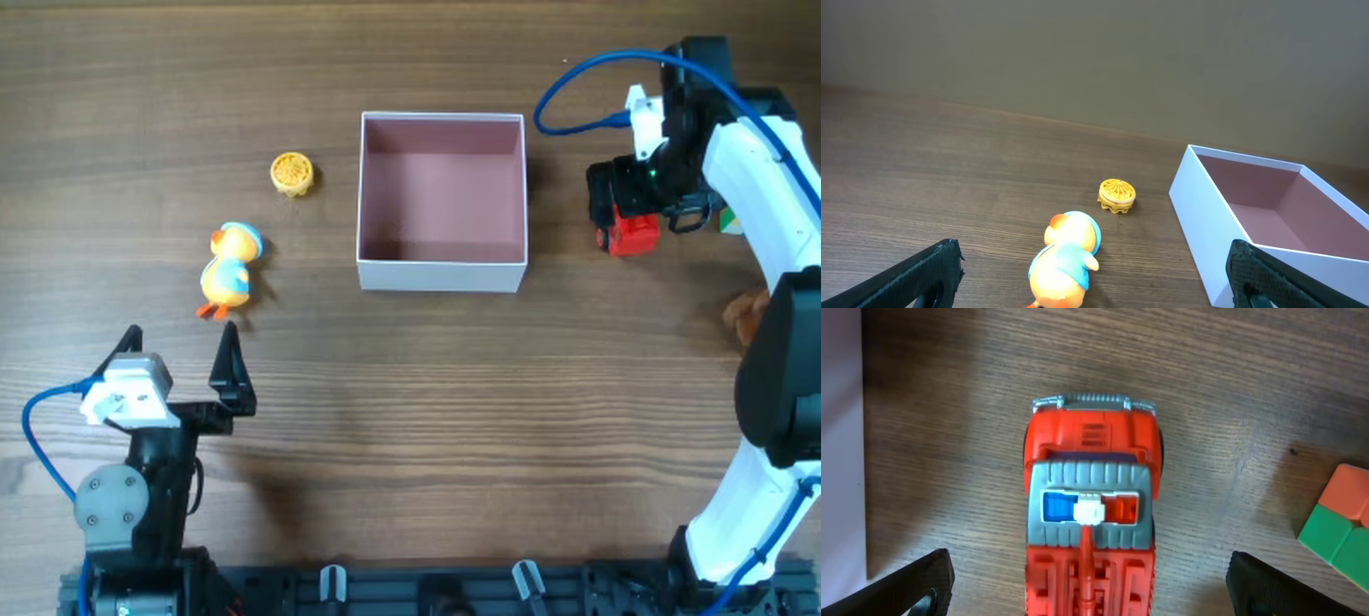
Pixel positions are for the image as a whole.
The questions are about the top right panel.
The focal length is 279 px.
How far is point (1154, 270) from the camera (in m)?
0.31
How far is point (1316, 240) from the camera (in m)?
0.38
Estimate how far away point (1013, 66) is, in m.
0.56
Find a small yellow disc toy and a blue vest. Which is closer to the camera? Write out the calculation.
Small yellow disc toy: at (1117, 194), depth ≈ 38.0 cm
Blue vest: at (1065, 265), depth ≈ 23.4 cm
Compare the depths: 23.4 < 38.0
Closer to the camera: blue vest
